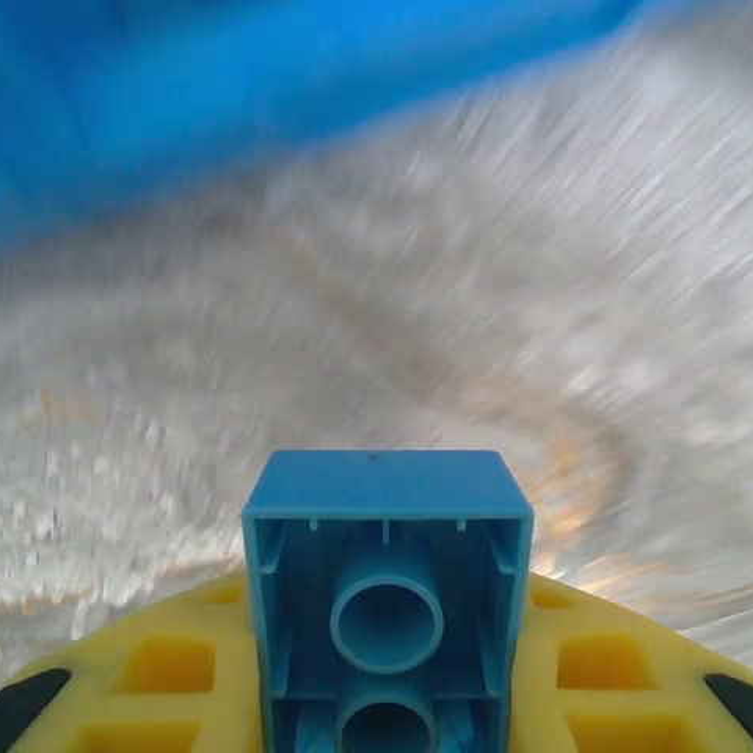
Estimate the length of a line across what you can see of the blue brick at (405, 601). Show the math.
Physical size ~ 3.0 cm
Edges: (253, 601), (523, 601)
Apparent size = 523 - 253 = 270 px
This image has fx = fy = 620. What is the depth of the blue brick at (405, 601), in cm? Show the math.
Distance from the camera = focal length * physical size / apparent size = 620 * 3.0 / 270 = 6.9 cm
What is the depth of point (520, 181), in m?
0.152
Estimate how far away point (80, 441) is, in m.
0.156
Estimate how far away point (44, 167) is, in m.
0.093
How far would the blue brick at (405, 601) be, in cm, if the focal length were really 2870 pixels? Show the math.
Distance from the camera = focal length * physical size / apparent size = 2870 * 3.0 / 270 = 31.9 cm
